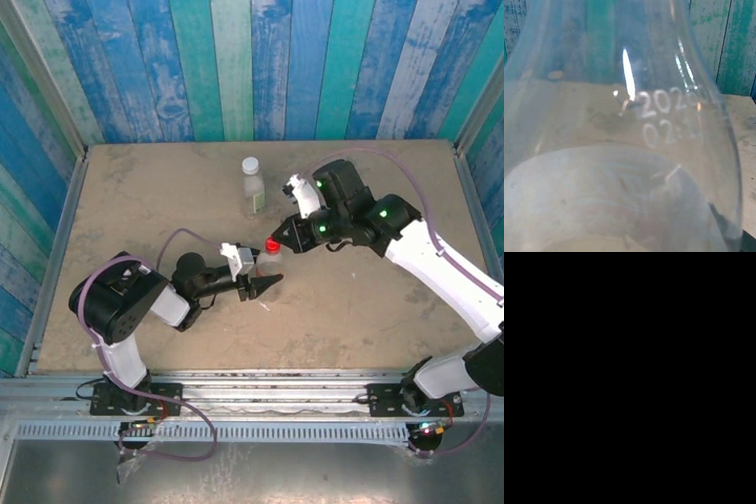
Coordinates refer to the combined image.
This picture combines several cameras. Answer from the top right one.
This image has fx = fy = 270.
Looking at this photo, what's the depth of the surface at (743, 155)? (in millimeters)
approximately 404 millimeters
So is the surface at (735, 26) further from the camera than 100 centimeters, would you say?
no
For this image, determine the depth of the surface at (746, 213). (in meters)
approximately 0.304 meters
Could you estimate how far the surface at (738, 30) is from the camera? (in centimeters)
approximately 61.1 centimeters
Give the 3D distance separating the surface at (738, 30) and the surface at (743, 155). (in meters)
approximately 0.333 meters
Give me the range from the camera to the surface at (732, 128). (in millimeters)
approximately 469 millimeters
